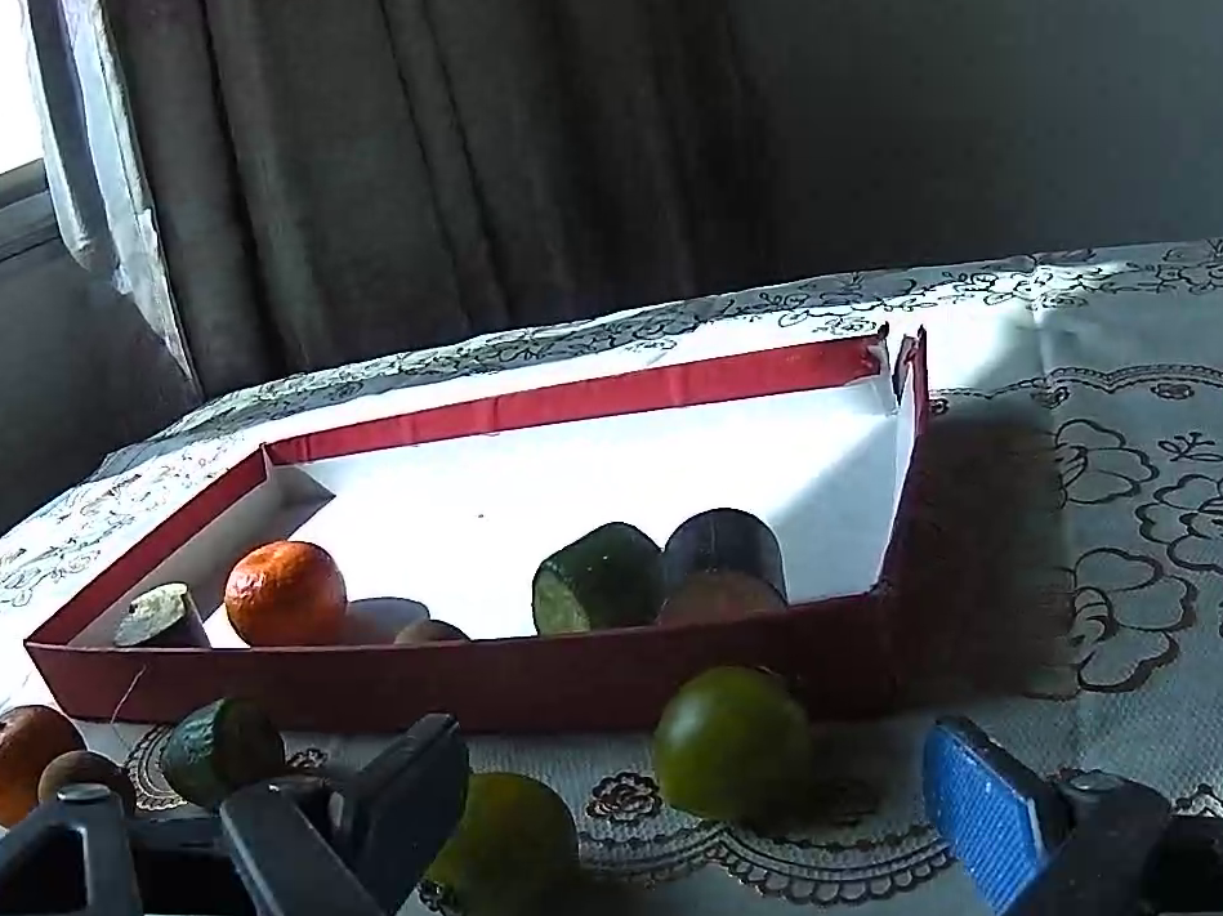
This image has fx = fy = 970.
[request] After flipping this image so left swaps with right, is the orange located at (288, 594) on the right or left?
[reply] right
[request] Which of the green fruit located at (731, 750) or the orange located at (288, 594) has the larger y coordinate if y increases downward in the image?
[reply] the green fruit
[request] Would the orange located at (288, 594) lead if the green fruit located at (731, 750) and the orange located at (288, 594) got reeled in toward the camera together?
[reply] no
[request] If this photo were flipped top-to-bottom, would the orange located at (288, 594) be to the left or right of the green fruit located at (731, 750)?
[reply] left
